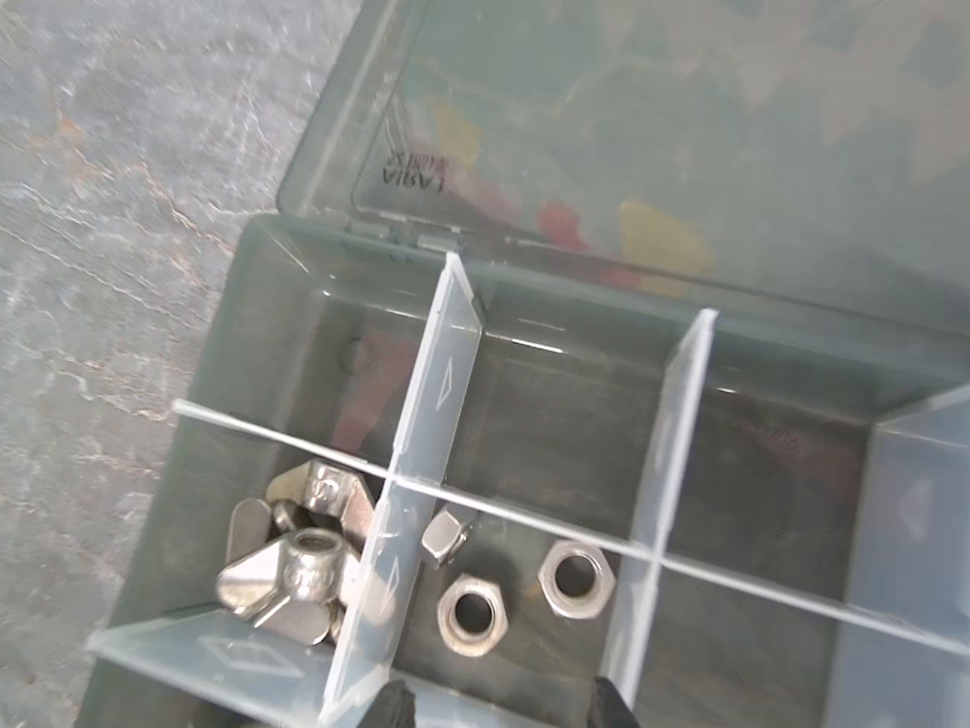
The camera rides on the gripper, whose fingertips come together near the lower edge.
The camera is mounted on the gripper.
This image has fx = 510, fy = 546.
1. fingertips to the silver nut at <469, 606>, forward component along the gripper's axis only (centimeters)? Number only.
7.5
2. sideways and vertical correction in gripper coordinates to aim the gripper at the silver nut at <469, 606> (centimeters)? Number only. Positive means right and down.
(-0.9, 4.8)
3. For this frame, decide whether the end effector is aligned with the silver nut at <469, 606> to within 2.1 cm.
no
